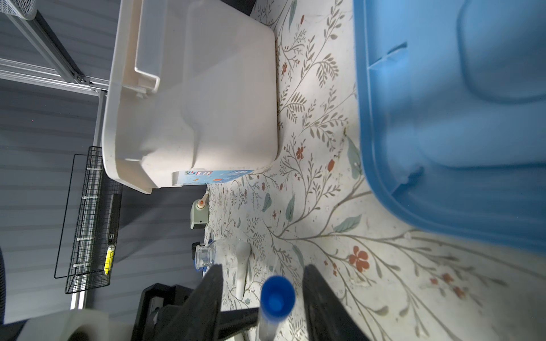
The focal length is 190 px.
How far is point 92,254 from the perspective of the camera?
62.6 cm

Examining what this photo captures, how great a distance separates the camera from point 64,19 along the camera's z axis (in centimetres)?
45.4

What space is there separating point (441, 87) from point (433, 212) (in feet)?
0.186

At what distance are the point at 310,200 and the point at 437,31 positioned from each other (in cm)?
13.6

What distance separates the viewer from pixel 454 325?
8.7cm

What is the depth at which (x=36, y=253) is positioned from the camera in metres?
0.577

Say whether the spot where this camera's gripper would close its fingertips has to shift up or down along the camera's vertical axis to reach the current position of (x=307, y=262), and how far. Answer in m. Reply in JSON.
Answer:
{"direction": "down", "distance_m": 0.036}

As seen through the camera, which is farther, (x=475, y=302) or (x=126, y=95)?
(x=126, y=95)

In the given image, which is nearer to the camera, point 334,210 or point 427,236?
point 427,236

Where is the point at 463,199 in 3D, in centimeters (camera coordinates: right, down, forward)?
(8.9, 1.4, 8.4)

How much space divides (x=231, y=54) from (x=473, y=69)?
209mm

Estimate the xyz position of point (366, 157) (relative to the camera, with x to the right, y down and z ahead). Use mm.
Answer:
(63, -5, 116)

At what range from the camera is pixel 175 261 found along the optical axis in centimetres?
73.3

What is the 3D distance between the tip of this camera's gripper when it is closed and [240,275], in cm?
25.5

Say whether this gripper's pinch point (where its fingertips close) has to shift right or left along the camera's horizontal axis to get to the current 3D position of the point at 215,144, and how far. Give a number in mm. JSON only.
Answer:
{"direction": "left", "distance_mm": 49}

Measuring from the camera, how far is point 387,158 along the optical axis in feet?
0.372

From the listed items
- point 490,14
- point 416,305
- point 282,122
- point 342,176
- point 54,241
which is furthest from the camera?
point 54,241

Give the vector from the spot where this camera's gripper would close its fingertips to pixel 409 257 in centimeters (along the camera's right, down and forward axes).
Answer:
(8.1, -0.3, 1.0)

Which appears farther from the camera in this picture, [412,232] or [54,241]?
[54,241]

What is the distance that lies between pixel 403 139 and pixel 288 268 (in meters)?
0.166

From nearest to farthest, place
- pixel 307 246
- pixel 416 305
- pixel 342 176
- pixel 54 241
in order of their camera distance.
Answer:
pixel 416 305 → pixel 342 176 → pixel 307 246 → pixel 54 241

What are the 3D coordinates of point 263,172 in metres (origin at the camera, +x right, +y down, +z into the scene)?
(0.001, 0.010, 0.287)

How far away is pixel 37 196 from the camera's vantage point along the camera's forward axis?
1.955ft

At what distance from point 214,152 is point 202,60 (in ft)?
0.305

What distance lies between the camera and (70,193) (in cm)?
62.6

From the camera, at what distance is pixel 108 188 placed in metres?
0.671

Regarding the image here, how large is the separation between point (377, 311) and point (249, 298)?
23.7 cm
